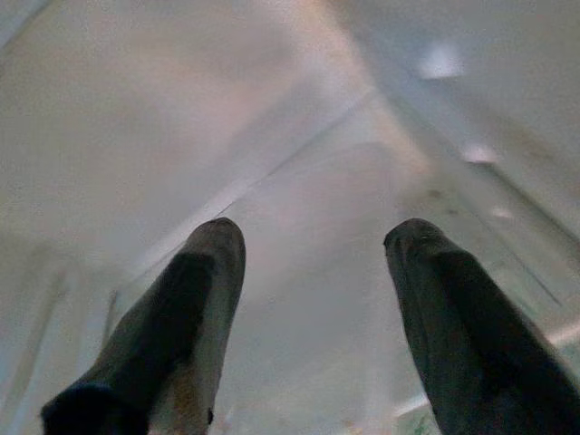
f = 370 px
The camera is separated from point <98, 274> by 38 cm.
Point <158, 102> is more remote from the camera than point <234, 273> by 19 cm.
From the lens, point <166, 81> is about 26 cm away.
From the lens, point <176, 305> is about 6 cm away.
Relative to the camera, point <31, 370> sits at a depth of 31 cm.
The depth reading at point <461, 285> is 7 cm.
